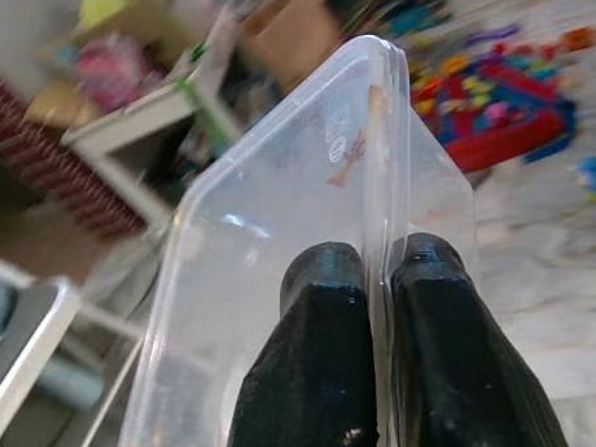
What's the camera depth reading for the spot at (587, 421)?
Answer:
Roughly 778 millimetres.
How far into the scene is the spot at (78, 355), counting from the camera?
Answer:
Roughly 1078 millimetres.
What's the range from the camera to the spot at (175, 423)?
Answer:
Roughly 155 millimetres.
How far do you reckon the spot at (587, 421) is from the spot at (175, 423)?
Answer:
Roughly 829 millimetres.
